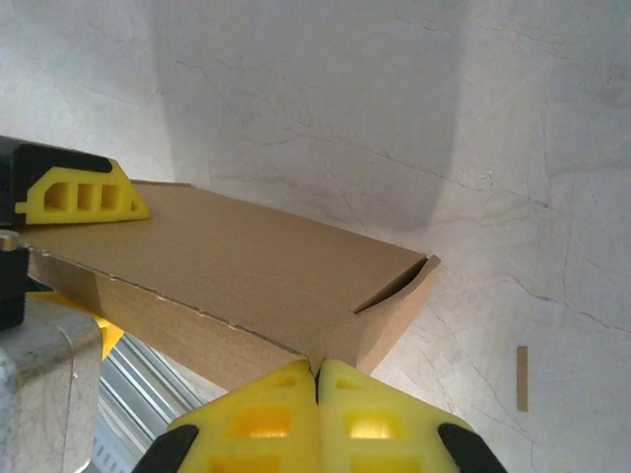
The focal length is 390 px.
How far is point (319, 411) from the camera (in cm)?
6.8
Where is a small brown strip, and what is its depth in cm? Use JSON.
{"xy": [523, 377], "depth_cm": 23.2}
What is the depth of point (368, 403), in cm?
7.1
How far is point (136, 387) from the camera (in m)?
0.365
